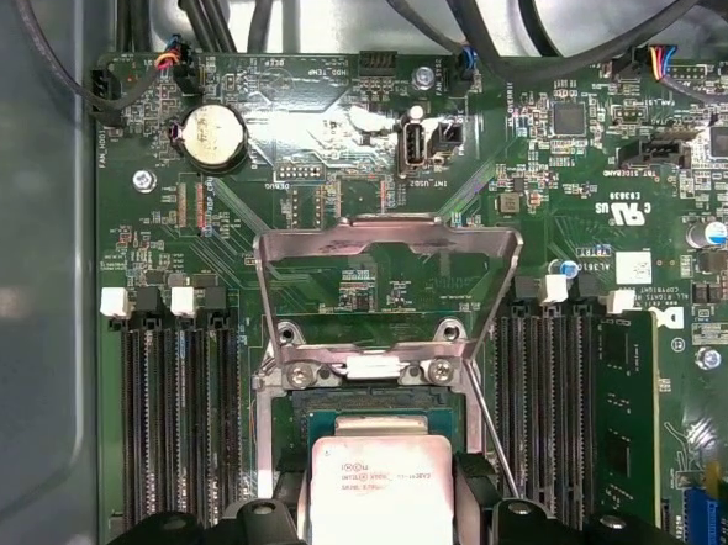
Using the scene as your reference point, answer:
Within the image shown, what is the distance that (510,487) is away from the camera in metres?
0.17

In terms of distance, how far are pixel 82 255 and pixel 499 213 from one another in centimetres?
14.1

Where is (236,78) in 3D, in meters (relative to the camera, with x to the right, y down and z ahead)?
(-0.044, -0.067, 0.168)

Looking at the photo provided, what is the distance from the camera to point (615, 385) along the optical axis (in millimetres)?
157

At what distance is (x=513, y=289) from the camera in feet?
0.52

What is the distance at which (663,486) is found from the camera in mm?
174

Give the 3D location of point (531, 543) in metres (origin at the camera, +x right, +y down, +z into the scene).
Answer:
(0.032, 0.052, 0.093)

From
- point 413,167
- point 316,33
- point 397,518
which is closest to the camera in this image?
point 397,518

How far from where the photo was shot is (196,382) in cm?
16.1

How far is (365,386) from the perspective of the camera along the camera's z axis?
0.16 m

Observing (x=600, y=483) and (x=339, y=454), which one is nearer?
(x=339, y=454)

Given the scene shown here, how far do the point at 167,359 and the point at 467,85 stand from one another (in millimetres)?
135

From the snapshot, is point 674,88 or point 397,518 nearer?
point 397,518

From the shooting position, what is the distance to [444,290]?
0.17 m

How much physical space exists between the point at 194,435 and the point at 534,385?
0.384ft

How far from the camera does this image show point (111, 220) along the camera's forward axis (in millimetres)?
163

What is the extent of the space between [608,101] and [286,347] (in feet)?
0.47
